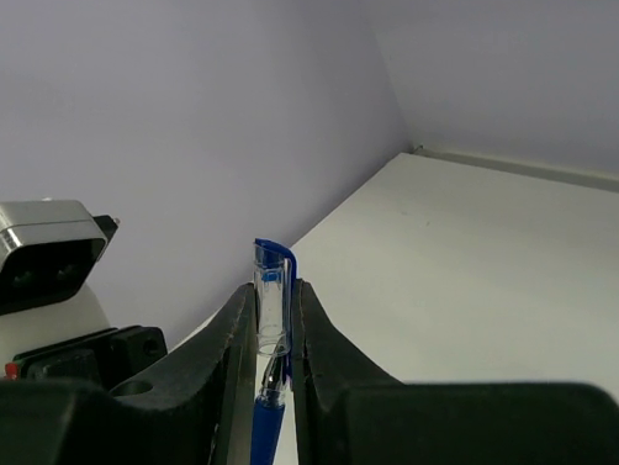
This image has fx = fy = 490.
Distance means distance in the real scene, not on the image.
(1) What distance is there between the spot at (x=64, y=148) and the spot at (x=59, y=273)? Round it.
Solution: The distance is about 18 inches.
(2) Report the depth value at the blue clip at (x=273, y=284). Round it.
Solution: Estimated at 6 inches.
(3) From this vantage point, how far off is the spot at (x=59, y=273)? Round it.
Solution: It's 8 inches away.
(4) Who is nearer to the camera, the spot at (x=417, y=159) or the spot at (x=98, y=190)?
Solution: The spot at (x=98, y=190) is nearer.
